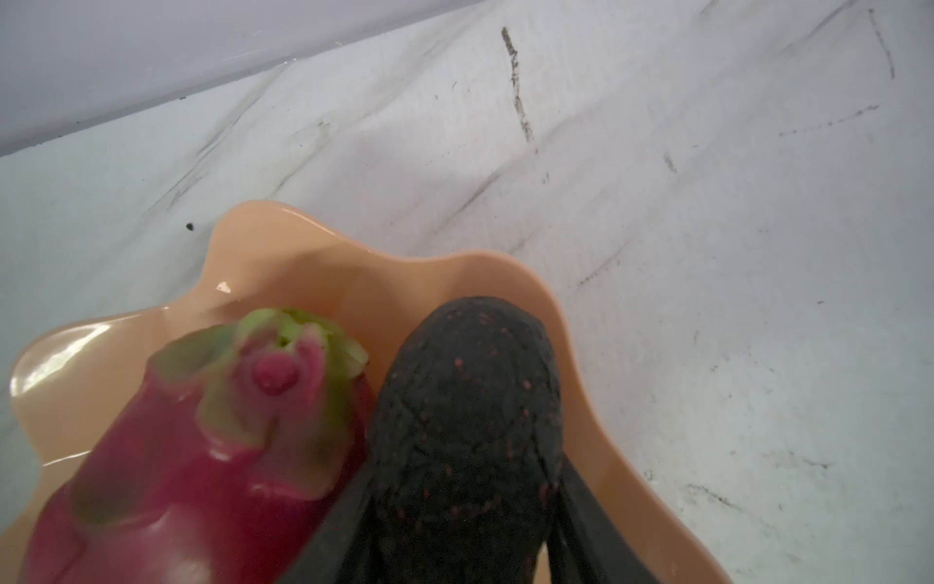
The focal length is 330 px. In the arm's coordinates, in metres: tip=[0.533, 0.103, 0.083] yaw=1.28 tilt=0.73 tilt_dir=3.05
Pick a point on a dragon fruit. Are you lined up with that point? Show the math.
Dragon fruit: at (199, 495)
Where the gripper would land if lowered vertically: (463, 473)
Gap right in the picture ≈ -0.055 m
Gap up in the picture ≈ 0.000 m
Picture right, in the arm's axes = (cos(yaw), sin(yaw)) = (cos(1.28), sin(1.28)) = (0.287, 0.958)
Picture up, in the arm's axes = (-sin(yaw), cos(yaw)) = (-0.958, 0.287)
Move = gap right × picture right + gap up × picture up = -0.055 × (0.287, 0.958) + 0.000 × (-0.958, 0.287) = (-0.016, -0.053) m
New position = tip + move = (0.533, 0.103) + (-0.016, -0.053) = (0.517, 0.050) m
Distance to move = √((-0.016)² + (-0.053)²) = 0.055 m
Lined up (within 0.02 m)? 0.055 ≥ 0.02, so no
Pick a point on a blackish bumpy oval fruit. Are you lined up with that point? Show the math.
Blackish bumpy oval fruit: at (465, 439)
Where the gripper would land if lowered vertically: (463, 473)
Gap right in the picture ≈ 0.006 m
Gap up in the picture ≈ 0.014 m
Picture right, in the arm's axes = (cos(yaw), sin(yaw)) = (cos(1.28), sin(1.28)) = (0.287, 0.958)
Picture up, in the arm's axes = (-sin(yaw), cos(yaw)) = (-0.958, 0.287)
Move = gap right × picture right + gap up × picture up = 0.006 × (0.287, 0.958) + 0.014 × (-0.958, 0.287) = (-0.012, 0.010) m
New position = tip + move = (0.533, 0.103) + (-0.012, 0.010) = (0.521, 0.113) m
Distance to move = √((-0.012)² + 0.010²) = 0.016 m
Lined up (within 0.02 m)? 0.016 < 0.02, so yes
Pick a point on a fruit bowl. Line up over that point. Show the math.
Fruit bowl: at (280, 260)
Where the gripper would land if lowered vertically: (463, 473)
Gap right in the picture ≈ -0.070 m
Gap up in the picture ≈ 0.065 m
Picture right, in the arm's axes = (cos(yaw), sin(yaw)) = (cos(1.28), sin(1.28)) = (0.287, 0.958)
Picture up, in the arm's axes = (-sin(yaw), cos(yaw)) = (-0.958, 0.287)
Move = gap right × picture right + gap up × picture up = -0.070 × (0.287, 0.958) + 0.065 × (-0.958, 0.287) = (-0.082, -0.048) m
New position = tip + move = (0.533, 0.103) + (-0.082, -0.048) = (0.451, 0.055) m
Distance to move = √((-0.082)² + (-0.048)²) = 0.095 m
Lined up before the move (within 0.02 m)? 0.095 ≥ 0.02, so no
